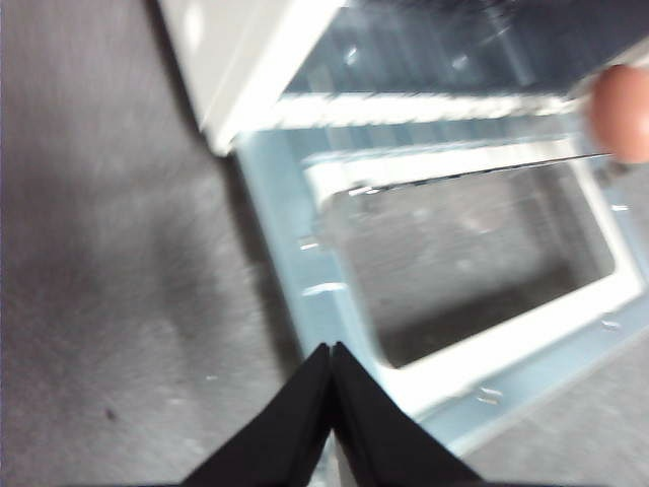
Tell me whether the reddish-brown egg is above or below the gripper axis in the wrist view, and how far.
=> Up by 4.8 cm.
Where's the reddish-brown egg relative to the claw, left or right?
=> Right.
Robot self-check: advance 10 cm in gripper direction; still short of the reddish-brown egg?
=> Yep.
